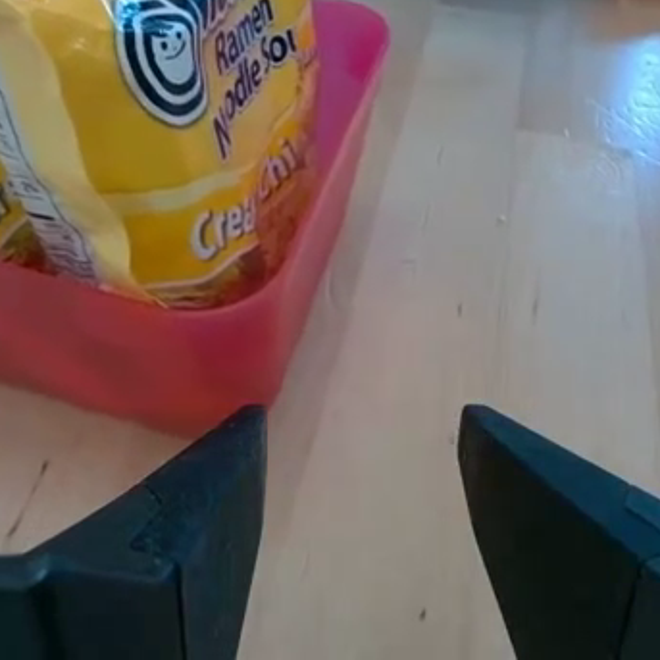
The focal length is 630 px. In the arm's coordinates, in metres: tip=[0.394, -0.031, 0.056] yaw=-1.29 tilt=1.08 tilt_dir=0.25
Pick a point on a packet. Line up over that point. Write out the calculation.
Packet: pixel (133, 72)
Where the gripper would land: (331, 557)
Offset right in the image ≈ -0.040 m
Offset up in the image ≈ 0.032 m
Image right, in the arm's axes = (cos(yaw), sin(yaw)) = (cos(-1.29), sin(-1.29)) = (0.277, -0.961)
Image up, in the arm's axes = (-sin(yaw), cos(yaw)) = (0.961, 0.277)
Move = offset right × image right + offset up × image up = -0.040 × (0.277, -0.961) + 0.032 × (0.961, 0.277) = (0.020, 0.047) m
Goal = tip + move = (0.394, -0.031) + (0.020, 0.047) = (0.414, 0.016) m
Length of the move = √(0.020² + 0.047²) = 0.051 m
Lined up before the move (within 0.02 m)? 0.051 ≥ 0.02, so no
